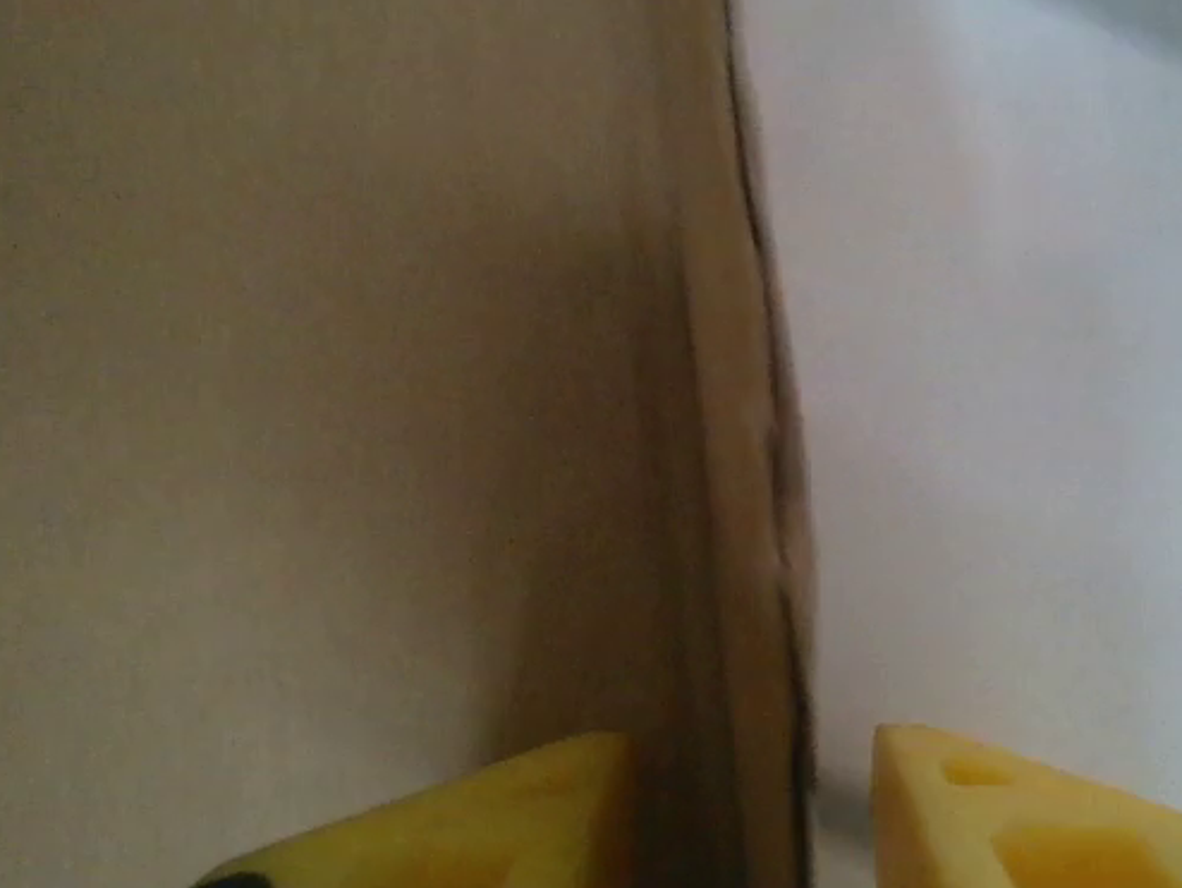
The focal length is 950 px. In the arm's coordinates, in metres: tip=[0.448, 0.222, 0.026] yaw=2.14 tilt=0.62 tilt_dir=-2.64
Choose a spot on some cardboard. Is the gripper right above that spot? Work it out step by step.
Cardboard: pixel (386, 470)
Where the gripper would land: (752, 773)
Gap right in the image ≈ -0.038 m
Gap up in the image ≈ 0.031 m
Image right, in the arm's axes = (cos(yaw), sin(yaw)) = (cos(2.14), sin(2.14)) = (-0.539, 0.842)
Image up, in the arm's axes = (-sin(yaw), cos(yaw)) = (-0.842, -0.539)
Move = gap right × image right + gap up × image up = -0.038 × (-0.539, 0.842) + 0.031 × (-0.842, -0.539) = (-0.006, -0.049) m
New position = tip + move = (0.448, 0.222) + (-0.006, -0.049) = (0.442, 0.173) m
Length of the move = √((-0.006)² + (-0.049)²) = 0.049 m
Lined up (within 0.02 m)? 0.049 ≥ 0.02, so no
